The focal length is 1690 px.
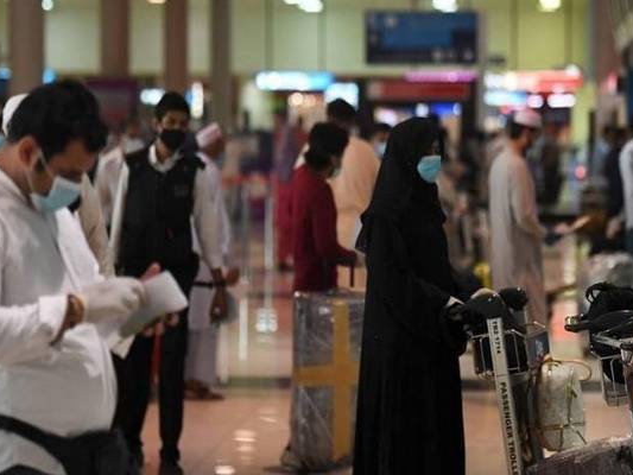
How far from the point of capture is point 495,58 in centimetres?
4532

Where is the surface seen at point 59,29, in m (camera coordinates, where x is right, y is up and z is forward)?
(-6.82, 5.54, 45.11)

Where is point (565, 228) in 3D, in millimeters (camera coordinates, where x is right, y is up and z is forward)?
(1670, 60, 11333)

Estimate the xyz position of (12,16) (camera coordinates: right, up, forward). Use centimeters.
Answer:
(-321, 234, 1793)

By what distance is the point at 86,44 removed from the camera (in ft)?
149

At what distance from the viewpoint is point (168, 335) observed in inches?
320

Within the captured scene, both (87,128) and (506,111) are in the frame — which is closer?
(87,128)

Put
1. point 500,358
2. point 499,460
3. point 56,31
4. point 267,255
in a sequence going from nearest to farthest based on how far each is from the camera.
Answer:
1. point 500,358
2. point 499,460
3. point 267,255
4. point 56,31

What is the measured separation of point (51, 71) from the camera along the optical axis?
4336 centimetres

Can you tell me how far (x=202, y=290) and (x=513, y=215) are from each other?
201cm

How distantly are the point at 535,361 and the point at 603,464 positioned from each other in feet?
1.44

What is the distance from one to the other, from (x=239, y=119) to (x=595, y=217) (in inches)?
1159

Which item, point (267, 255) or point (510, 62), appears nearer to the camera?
point (267, 255)

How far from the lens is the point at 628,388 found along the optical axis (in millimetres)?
5485

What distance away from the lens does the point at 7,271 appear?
3.90 metres

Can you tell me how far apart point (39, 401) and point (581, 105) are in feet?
149

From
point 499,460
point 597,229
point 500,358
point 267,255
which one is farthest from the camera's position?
point 267,255

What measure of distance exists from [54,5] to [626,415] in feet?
125

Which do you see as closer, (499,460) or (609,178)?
(499,460)

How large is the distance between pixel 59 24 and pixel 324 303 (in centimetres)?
3802

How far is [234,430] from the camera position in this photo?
31.6 feet

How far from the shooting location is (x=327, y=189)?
8.52m

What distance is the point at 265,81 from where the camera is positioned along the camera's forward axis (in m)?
43.7
